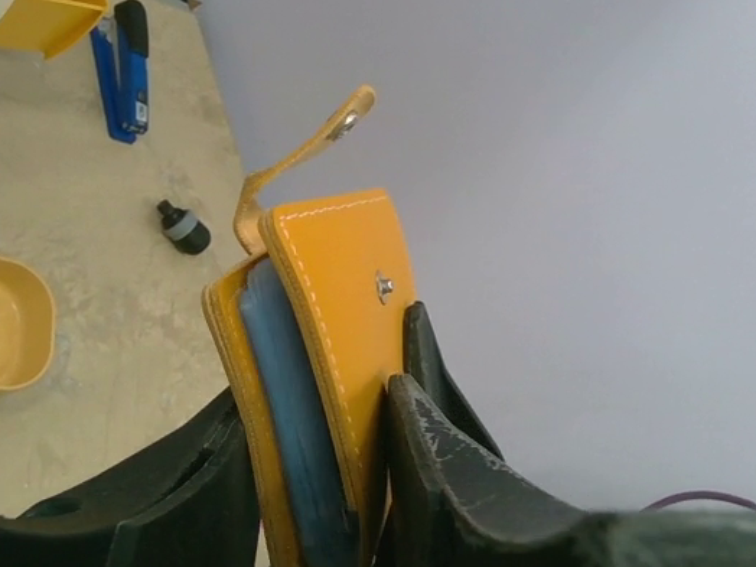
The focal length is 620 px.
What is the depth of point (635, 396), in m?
0.672
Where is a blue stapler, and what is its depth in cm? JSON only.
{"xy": [119, 61], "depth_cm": 65.5}
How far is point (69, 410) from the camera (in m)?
0.525
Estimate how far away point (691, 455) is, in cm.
65.2
